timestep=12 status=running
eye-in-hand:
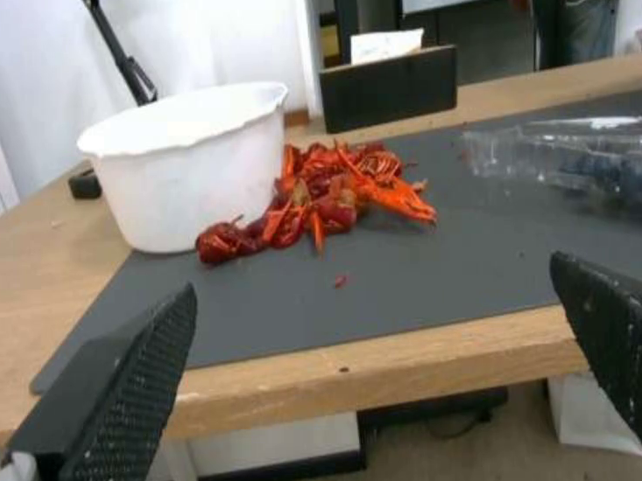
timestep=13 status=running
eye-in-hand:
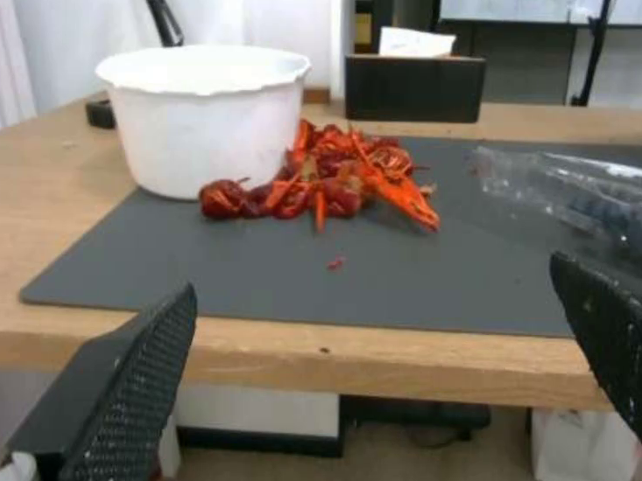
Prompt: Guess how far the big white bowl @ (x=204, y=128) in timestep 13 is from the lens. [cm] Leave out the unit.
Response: 41.1

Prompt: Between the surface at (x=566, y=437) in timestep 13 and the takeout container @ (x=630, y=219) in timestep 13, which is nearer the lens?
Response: takeout container @ (x=630, y=219) in timestep 13

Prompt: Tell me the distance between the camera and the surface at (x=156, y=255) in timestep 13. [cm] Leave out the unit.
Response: 36.2

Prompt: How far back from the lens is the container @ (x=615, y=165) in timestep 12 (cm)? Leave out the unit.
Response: 35.1

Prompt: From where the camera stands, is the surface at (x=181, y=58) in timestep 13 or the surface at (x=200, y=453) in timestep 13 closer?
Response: surface at (x=181, y=58) in timestep 13

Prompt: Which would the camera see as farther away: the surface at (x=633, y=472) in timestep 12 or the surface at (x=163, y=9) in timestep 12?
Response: surface at (x=633, y=472) in timestep 12

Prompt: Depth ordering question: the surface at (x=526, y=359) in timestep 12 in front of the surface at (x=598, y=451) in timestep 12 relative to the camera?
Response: yes

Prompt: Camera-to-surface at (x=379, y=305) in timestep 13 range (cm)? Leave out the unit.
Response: 30.8

